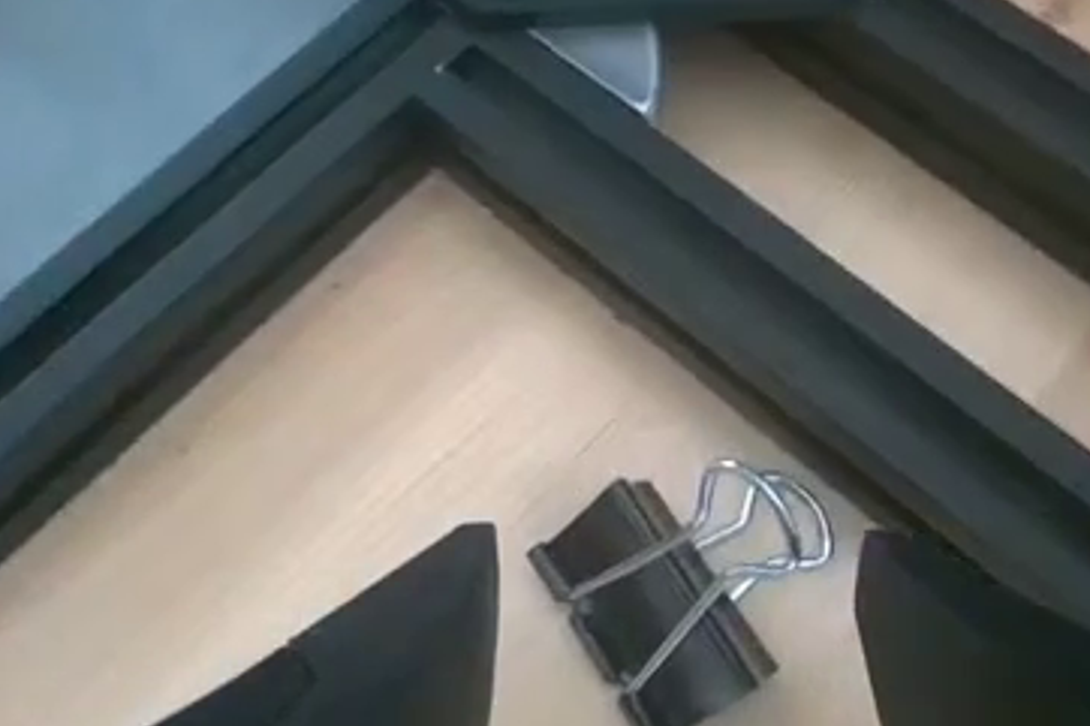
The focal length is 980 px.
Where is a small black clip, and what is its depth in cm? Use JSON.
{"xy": [675, 649], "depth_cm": 12.7}
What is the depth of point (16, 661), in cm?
13.7
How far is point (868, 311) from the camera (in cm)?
13.1
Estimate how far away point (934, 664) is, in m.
0.09
